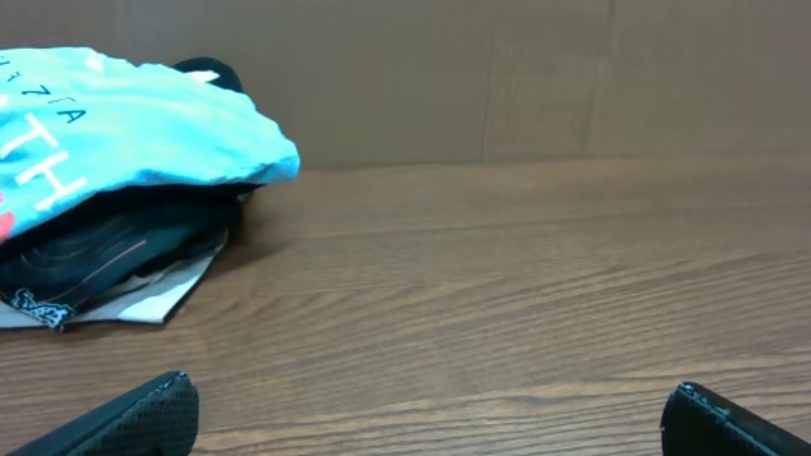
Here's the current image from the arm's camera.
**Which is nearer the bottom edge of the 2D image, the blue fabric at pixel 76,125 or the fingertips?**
the fingertips

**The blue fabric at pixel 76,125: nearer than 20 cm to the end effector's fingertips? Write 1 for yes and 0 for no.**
0

